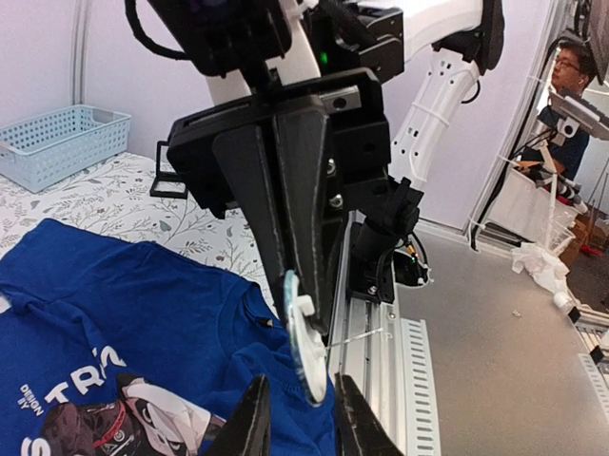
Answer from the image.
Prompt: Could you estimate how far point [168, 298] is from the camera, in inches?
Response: 13.7

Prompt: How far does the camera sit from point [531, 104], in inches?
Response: 20.1

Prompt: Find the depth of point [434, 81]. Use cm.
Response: 37.0

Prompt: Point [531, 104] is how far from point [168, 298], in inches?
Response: 28.1

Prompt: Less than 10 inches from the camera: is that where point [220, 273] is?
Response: no

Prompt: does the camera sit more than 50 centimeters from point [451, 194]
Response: yes

